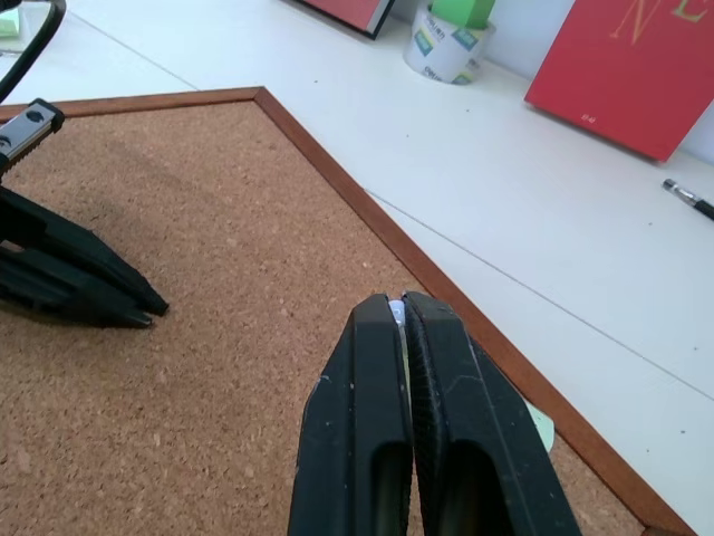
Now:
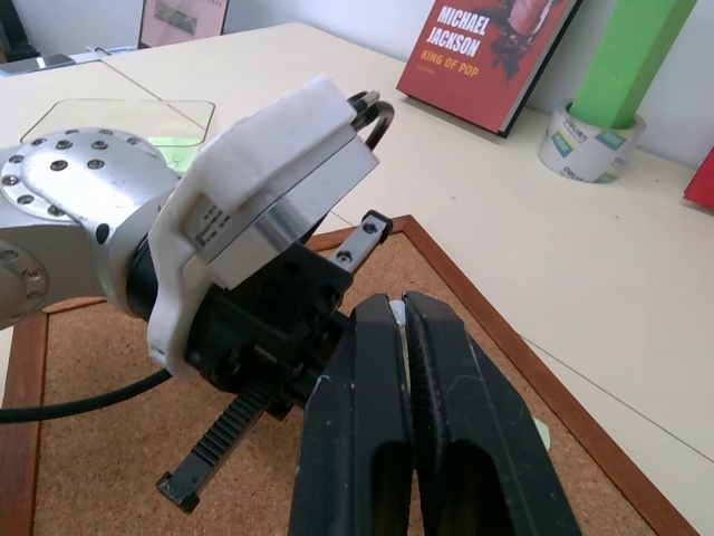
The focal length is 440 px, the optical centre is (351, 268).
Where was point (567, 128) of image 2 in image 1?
[427, 26]
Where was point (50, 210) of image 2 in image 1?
out of view
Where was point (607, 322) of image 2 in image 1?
[448, 185]
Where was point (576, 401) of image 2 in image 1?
[410, 236]
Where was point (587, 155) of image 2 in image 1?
[445, 54]
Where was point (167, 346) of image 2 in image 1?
out of view
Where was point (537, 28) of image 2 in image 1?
out of view
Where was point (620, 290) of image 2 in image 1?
[463, 163]
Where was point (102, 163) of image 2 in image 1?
out of view
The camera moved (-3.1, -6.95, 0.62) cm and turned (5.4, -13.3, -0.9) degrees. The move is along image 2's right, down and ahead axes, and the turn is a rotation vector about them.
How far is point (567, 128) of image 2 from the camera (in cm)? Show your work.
Match in image 1: (427, 26)
Lens distortion: small
Corrected for the turn = (427, 26) rotated by (-5.4, 13.3, 0.9) degrees = (536, 65)
Shift in y = 65 − 128 = -63 px
Pixels from centre = 65 − 268 = -203 px
Depth = (focal length × move down − pixels from centre × move ahead) / shift = (440 × (-6.95) − (-203) × 0.62) / (-63) = (-3058 − (-125.86)) / (-63) = -2932.14 / (-63) = 46.5 cm
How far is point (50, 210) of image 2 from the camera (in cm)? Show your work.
Match in image 1: out of view, so can't triangulate
Depth ≈ 14.6 cm
